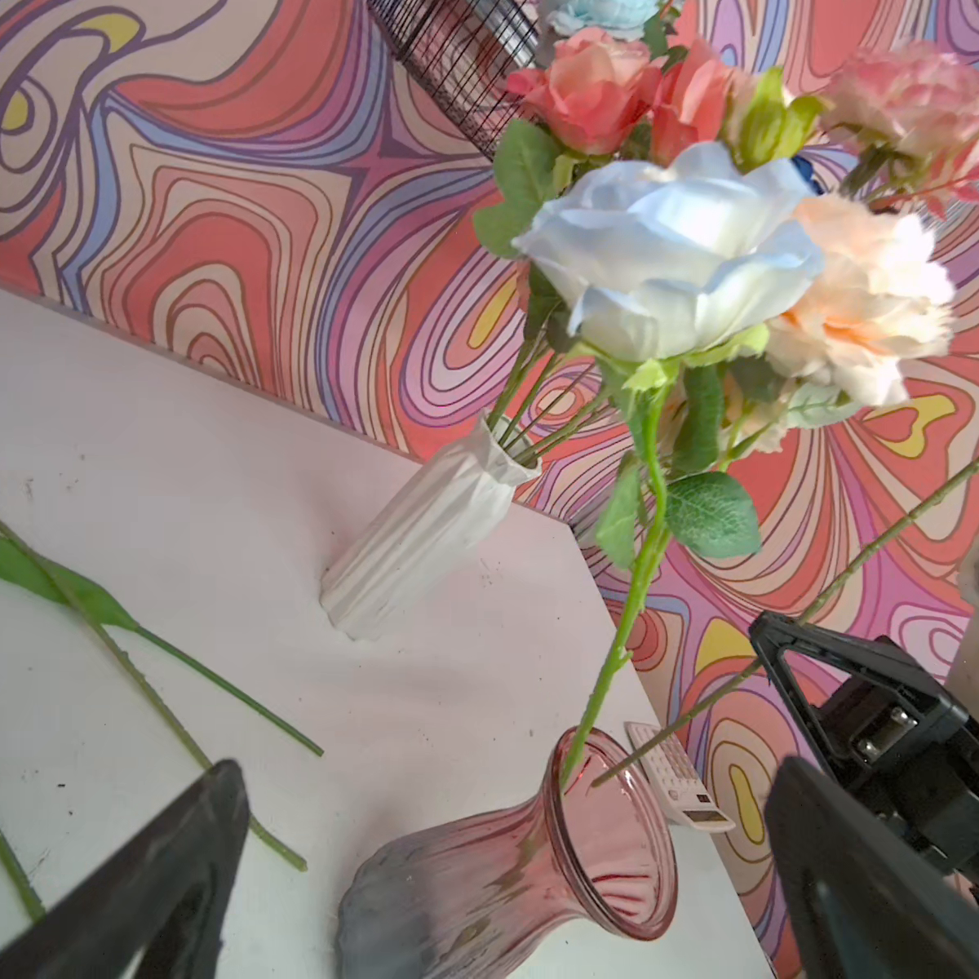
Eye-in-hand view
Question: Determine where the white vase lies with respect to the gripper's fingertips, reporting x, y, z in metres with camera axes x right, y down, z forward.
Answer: [-0.050, -0.030, 0.360]

